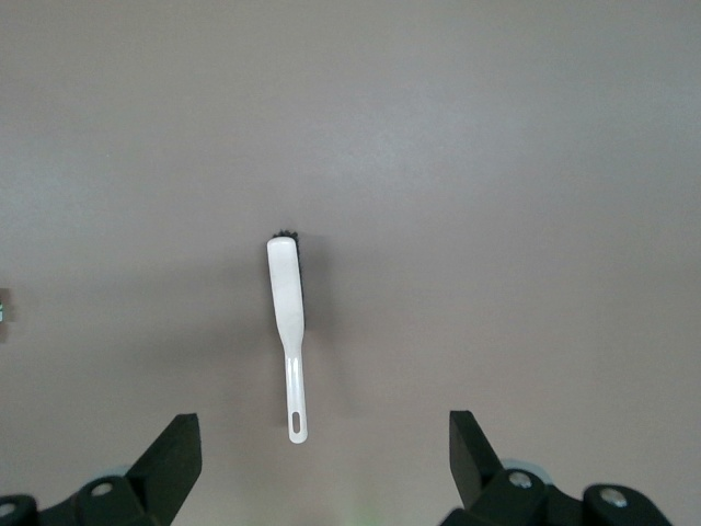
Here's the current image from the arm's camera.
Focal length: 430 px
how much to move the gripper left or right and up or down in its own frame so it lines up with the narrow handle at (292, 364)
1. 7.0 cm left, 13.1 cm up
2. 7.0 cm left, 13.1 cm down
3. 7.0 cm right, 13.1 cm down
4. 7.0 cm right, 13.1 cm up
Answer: 2
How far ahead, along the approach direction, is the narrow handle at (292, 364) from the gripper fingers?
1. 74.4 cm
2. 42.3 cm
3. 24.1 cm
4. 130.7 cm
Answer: 2
